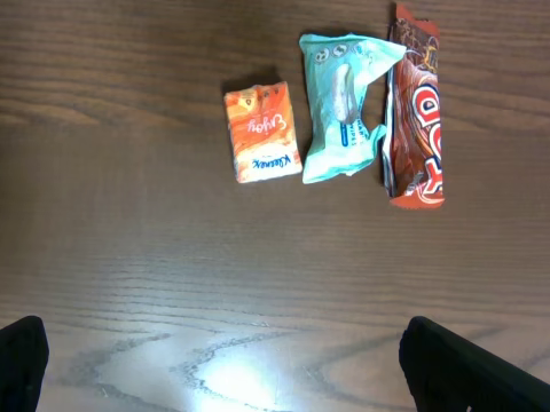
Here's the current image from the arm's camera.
Query: How wide is the small orange packet seen at (257, 104) where the fingers would close on it?
Result: 1.9 in
Query: How long is the small orange packet seen at (257, 104)?
Result: 2.9 in
